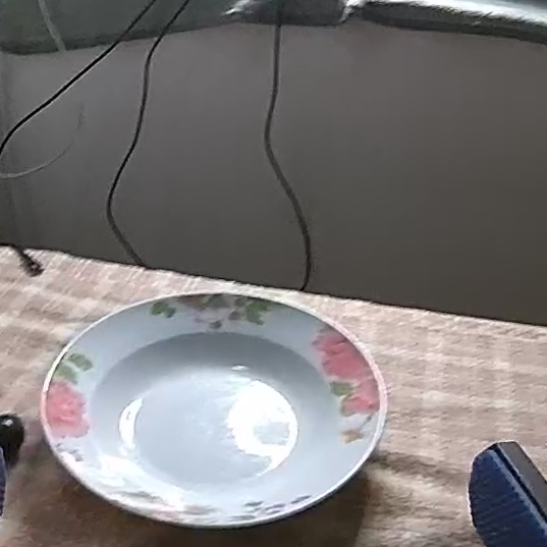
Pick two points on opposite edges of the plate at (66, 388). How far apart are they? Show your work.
Physical span ≈ 17.7 cm
Opposite edges: (41, 410), (388, 410)
Apparent span = 388 - 41 = 347 px
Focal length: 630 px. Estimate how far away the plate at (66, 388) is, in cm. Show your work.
Distance from the camera = focal length · physical span / apparent span = 630 · 17.7 / 347 = 32.1 cm
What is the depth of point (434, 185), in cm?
65.9
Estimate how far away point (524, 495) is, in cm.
8.9
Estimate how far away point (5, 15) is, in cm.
67.4
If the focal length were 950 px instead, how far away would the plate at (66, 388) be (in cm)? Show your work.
Distance from the camera = focal length · physical span / apparent span = 950 · 17.7 / 347 = 48.5 cm
